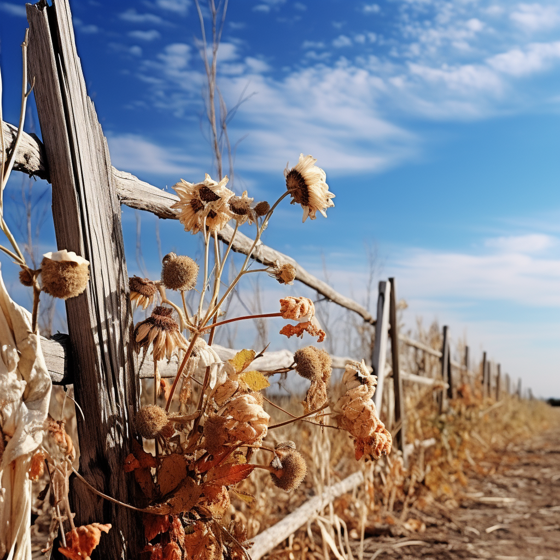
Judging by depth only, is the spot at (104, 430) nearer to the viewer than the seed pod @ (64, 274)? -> No
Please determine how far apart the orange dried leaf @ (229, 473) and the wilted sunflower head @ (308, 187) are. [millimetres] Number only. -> 308
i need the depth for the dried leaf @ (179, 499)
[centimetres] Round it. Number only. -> 79
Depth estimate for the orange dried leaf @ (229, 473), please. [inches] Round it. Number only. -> 31
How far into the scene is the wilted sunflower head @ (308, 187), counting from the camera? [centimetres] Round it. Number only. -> 86
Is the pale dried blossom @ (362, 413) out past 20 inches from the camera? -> Yes
